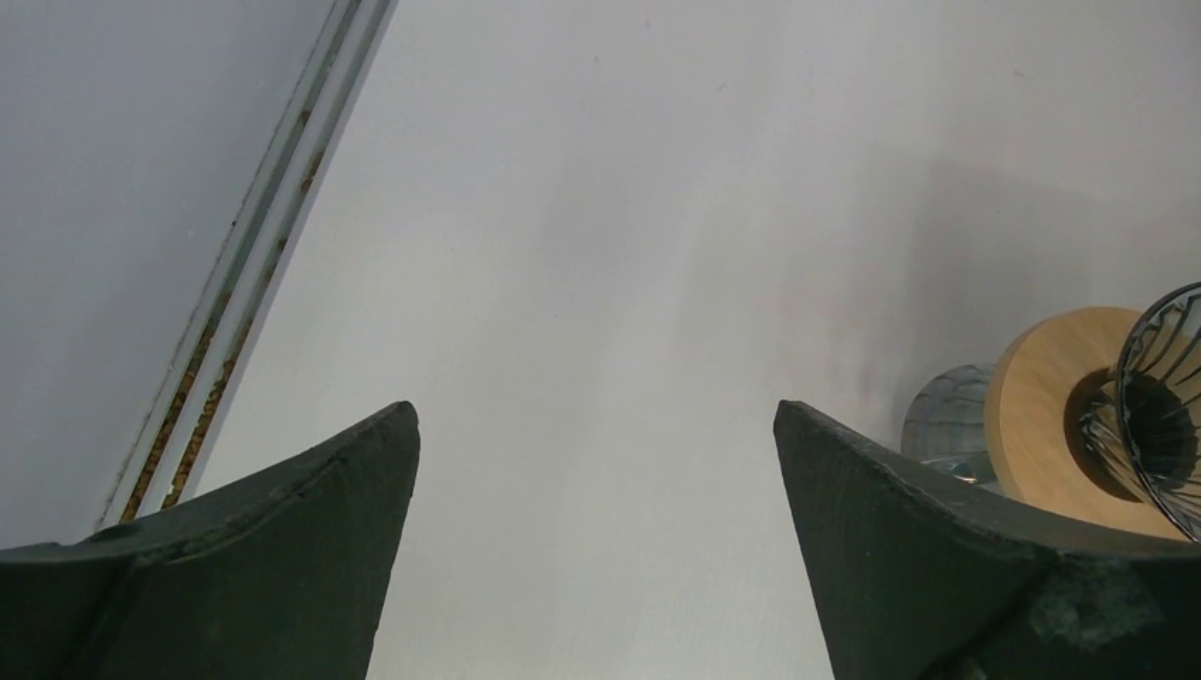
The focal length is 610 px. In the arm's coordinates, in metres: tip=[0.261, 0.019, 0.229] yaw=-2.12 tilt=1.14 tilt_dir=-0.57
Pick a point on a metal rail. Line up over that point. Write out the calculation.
Metal rail: at (249, 305)
Spot straight below the gripper: (586, 466)
Error right in the image ≈ -0.222 m
Error up in the image ≈ 0.107 m
Image right, in the arm's axes = (cos(yaw), sin(yaw)) = (cos(-2.12), sin(-2.12)) = (-0.522, -0.853)
Image up, in the arm's axes = (-sin(yaw), cos(yaw)) = (0.853, -0.522)
Move = error right × image right + error up × image up = -0.222 × (-0.522, -0.853) + 0.107 × (0.853, -0.522) = (0.207, 0.134) m
Goal = tip + move = (0.261, 0.019) + (0.207, 0.134) = (0.468, 0.153) m
Distance to move = √(0.207² + 0.134²) = 0.247 m
Lined up already (within 0.02 m)? 0.247 ≥ 0.02, so no
